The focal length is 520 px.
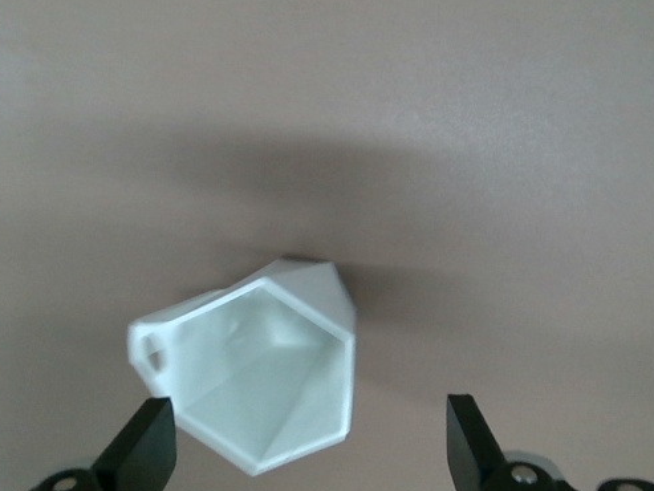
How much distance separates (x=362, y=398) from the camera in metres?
0.318

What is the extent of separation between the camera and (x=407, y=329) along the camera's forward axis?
30.6cm

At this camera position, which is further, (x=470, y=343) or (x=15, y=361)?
(x=15, y=361)

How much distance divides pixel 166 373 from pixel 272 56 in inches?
7.00

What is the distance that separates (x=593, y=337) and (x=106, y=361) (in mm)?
298

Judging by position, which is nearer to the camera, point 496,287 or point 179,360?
point 179,360

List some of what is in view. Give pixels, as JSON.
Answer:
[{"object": "cup", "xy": [255, 366]}]

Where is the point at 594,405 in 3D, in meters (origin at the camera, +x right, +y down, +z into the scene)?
(0.158, 0.094, 0.299)

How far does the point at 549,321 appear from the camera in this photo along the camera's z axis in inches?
11.58

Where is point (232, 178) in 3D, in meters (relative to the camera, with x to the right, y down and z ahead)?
(-0.055, -0.040, 0.303)

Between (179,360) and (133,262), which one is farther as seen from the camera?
(133,262)

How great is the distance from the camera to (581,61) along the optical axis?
0.876 feet

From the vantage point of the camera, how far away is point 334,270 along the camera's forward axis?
30.3 centimetres

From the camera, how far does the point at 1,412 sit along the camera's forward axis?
35.1cm

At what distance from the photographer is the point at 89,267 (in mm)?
325

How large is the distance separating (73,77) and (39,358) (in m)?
0.181

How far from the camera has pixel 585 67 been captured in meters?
0.267

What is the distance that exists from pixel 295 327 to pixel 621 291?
18.9 cm
